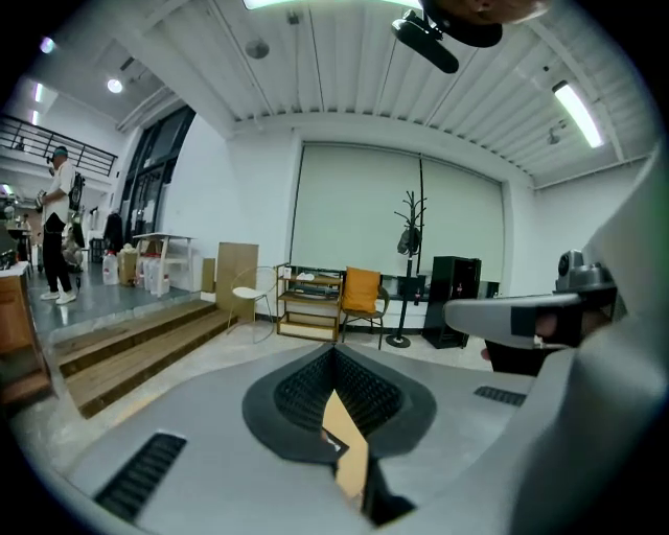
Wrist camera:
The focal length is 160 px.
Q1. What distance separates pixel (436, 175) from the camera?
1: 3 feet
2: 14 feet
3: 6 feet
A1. 3

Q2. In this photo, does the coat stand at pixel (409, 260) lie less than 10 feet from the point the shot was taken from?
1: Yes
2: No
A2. 1

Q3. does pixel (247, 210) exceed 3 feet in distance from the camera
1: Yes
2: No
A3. 1

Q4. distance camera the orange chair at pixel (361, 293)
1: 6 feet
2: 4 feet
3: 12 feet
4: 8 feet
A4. 1

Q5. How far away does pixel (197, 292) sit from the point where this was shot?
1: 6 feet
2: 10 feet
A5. 1

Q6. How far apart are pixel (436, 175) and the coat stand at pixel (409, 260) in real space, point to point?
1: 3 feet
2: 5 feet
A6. 2

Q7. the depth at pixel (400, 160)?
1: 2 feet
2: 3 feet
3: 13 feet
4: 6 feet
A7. 4

